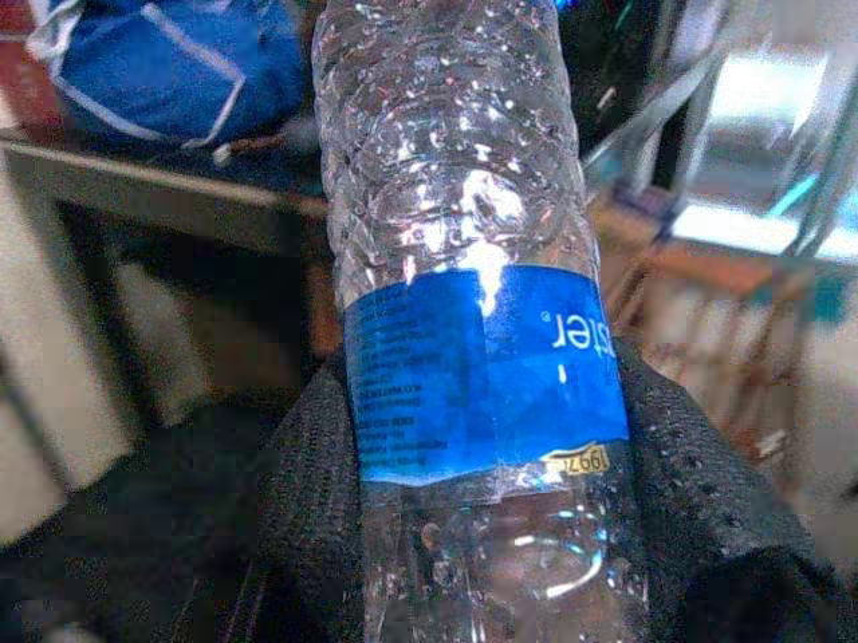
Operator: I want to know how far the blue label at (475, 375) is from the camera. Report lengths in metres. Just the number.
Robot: 0.068
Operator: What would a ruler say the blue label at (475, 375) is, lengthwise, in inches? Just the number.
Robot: 1.5
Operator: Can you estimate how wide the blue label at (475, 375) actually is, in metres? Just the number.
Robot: 0.025
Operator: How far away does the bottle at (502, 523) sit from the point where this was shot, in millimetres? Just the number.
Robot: 65
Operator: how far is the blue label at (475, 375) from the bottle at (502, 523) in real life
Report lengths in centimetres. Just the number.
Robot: 1.8
